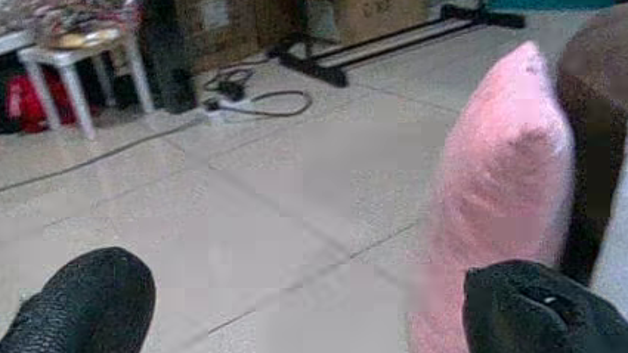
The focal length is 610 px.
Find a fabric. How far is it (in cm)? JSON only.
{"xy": [507, 173], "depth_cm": 52.1}
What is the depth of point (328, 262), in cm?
99.4
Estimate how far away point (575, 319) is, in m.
0.07
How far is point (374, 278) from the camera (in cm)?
94.1
